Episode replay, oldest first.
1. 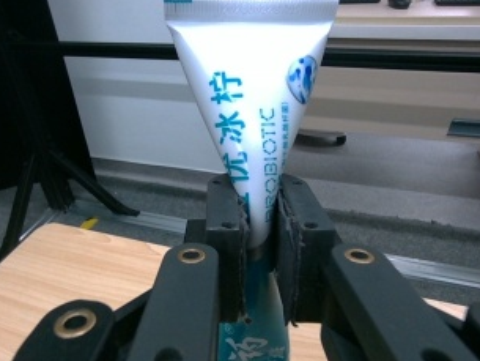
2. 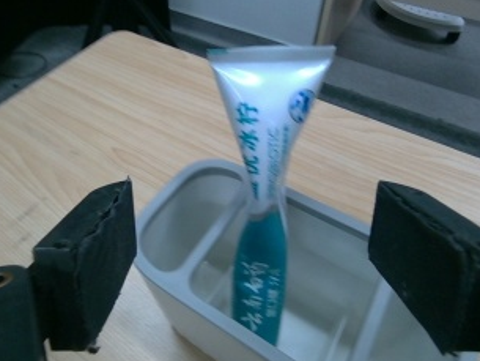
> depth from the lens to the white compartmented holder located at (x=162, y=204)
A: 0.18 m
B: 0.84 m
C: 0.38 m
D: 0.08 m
A
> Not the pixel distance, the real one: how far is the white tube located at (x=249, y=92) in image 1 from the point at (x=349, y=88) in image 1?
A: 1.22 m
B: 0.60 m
A
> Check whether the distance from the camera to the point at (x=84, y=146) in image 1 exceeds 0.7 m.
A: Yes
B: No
A
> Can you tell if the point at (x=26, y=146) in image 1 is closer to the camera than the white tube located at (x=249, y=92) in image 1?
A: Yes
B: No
B
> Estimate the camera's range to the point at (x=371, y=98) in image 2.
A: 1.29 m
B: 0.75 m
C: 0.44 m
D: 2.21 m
A
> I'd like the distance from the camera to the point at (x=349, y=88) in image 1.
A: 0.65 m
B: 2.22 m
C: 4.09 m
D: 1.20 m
D
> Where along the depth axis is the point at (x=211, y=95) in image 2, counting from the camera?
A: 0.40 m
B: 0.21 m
A
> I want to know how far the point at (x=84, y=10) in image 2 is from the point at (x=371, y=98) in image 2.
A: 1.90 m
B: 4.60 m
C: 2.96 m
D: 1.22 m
D
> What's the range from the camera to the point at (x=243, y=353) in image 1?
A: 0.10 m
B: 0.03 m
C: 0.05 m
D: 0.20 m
A
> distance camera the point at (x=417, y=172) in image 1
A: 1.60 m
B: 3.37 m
A
